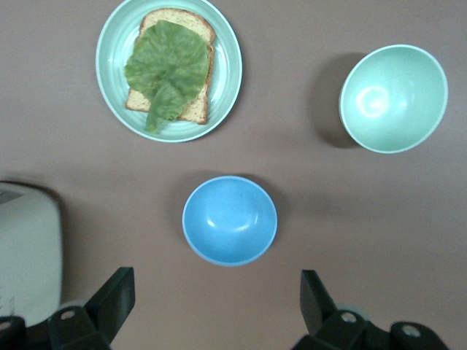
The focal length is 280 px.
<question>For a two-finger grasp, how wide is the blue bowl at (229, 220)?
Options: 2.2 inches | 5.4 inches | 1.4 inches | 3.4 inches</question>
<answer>5.4 inches</answer>
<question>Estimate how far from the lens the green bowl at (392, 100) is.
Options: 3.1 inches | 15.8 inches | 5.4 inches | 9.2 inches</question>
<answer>15.8 inches</answer>
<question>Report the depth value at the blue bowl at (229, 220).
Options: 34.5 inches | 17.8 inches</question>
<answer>17.8 inches</answer>
